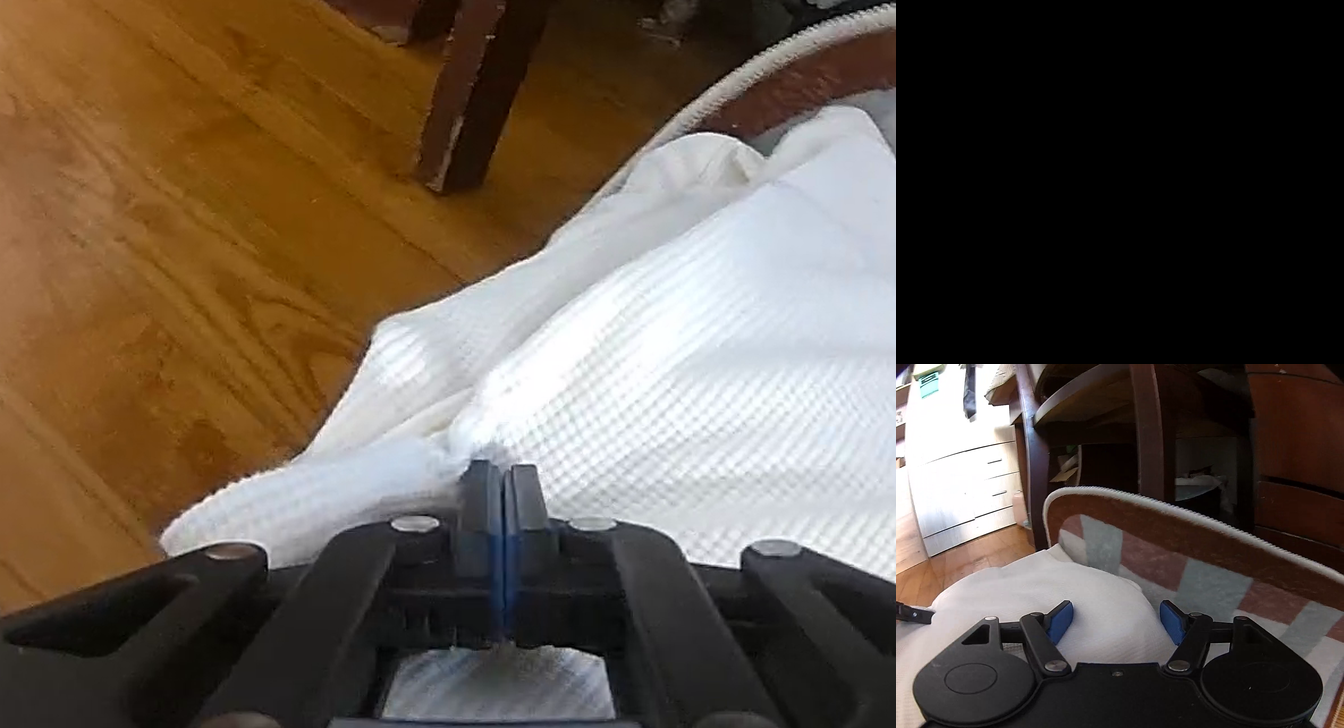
[INFO] more distant: pixel <169, 609> or pixel <283, 386>: pixel <283, 386>
[INFO] camera range to pixel <665, 702> (inches): 2.7
[INFO] further back: pixel <209, 302> or pixel <823, 607>: pixel <209, 302>
[INFO] pixel <110, 2> distance from viewpoint (inches): 22.5
